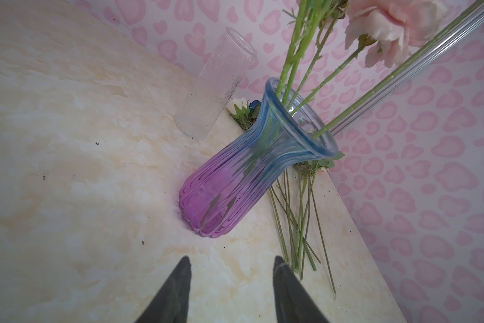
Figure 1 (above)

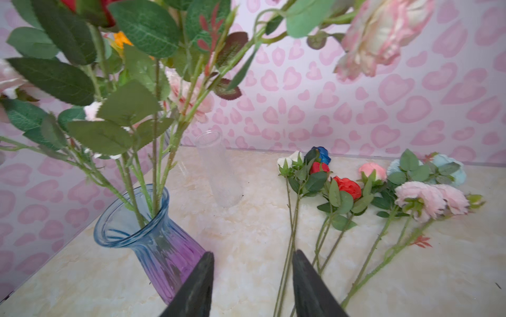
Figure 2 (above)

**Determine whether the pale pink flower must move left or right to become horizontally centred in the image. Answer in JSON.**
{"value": "left"}

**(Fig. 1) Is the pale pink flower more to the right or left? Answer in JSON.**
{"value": "right"}

